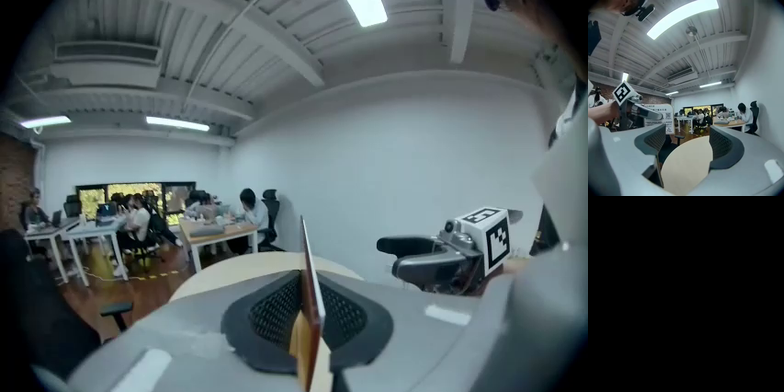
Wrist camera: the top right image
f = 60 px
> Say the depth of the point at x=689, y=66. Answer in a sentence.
Seen from the camera, the point at x=689, y=66 lies at a depth of 2.29 meters.
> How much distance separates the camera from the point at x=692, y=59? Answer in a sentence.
The point at x=692, y=59 has a depth from the camera of 1.87 meters.
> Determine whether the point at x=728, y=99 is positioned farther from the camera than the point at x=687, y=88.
no
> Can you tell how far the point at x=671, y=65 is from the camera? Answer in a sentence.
The point at x=671, y=65 has a depth from the camera of 2.12 meters.
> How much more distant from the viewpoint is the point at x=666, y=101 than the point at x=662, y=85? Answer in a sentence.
Taking the point at x=662, y=85 as the reference, the point at x=666, y=101 is farther away by 2.05 meters.
